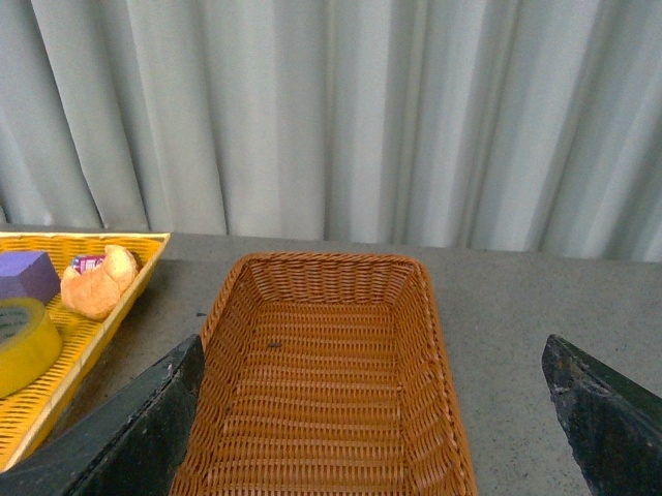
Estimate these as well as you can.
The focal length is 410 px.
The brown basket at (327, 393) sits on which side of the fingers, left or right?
Left.
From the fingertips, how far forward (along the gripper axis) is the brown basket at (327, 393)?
Around 21.1cm.
